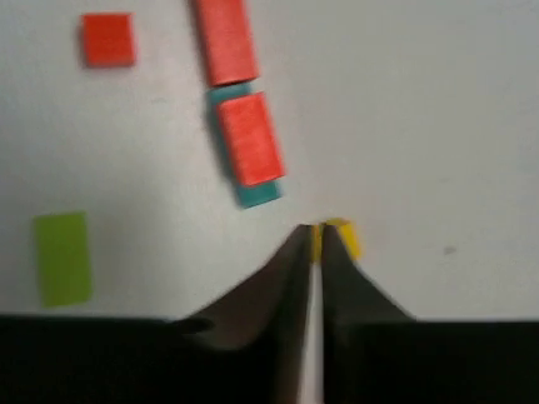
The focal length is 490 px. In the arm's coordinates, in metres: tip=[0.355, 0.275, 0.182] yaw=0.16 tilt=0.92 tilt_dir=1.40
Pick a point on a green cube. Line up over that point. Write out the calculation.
Green cube: at (59, 234)
Going straight down, the gripper lands at: (219, 198)
Offset right in the image ≈ -0.089 m
Offset up in the image ≈ -0.018 m
Image right, in the arm's axes = (cos(yaw), sin(yaw)) = (cos(0.16), sin(0.16)) = (0.987, 0.159)
Image up, in the arm's axes = (-sin(yaw), cos(yaw)) = (-0.159, 0.987)
Move = offset right × image right + offset up × image up = -0.089 × (0.987, 0.159) + (-0.018) × (-0.159, 0.987) = (-0.085, -0.032) m
Target = tip + move = (0.355, 0.275) + (-0.085, -0.032) = (0.270, 0.243) m
Length of the move = √((-0.085)² + (-0.032)²) = 0.091 m
Already lined up (within 0.02 m)? 0.091 ≥ 0.02, so no
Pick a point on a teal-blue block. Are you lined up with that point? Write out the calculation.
Teal-blue block: at (265, 193)
Going straight down, the gripper lands at: (219, 198)
Offset right in the image ≈ 0.027 m
Offset up in the image ≈ 0.003 m
Image right, in the arm's axes = (cos(yaw), sin(yaw)) = (cos(0.16), sin(0.16)) = (0.987, 0.159)
Image up, in the arm's axes = (-sin(yaw), cos(yaw)) = (-0.159, 0.987)
Move = offset right × image right + offset up × image up = 0.027 × (0.987, 0.159) + 0.003 × (-0.159, 0.987) = (0.026, 0.007) m
Target = tip + move = (0.355, 0.275) + (0.026, 0.007) = (0.381, 0.282) m
Length of the move = √(0.026² + 0.007²) = 0.027 m
Lined up (within 0.02 m)? 0.027 ≥ 0.02, so no
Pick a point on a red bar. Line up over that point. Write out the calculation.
Red bar: at (224, 24)
Going straight down, the gripper lands at: (219, 198)
Offset right in the image ≈ -0.001 m
Offset up in the image ≈ 0.101 m
Image right, in the arm's axes = (cos(yaw), sin(yaw)) = (cos(0.16), sin(0.16)) = (0.987, 0.159)
Image up, in the arm's axes = (-sin(yaw), cos(yaw)) = (-0.159, 0.987)
Move = offset right × image right + offset up × image up = -0.001 × (0.987, 0.159) + 0.101 × (-0.159, 0.987) = (-0.017, 0.100) m
Target = tip + move = (0.355, 0.275) + (-0.017, 0.100) = (0.338, 0.375) m
Length of the move = √((-0.017)² + 0.100²) = 0.101 m
Already lined up (within 0.02 m)? 0.101 ≥ 0.02, so no
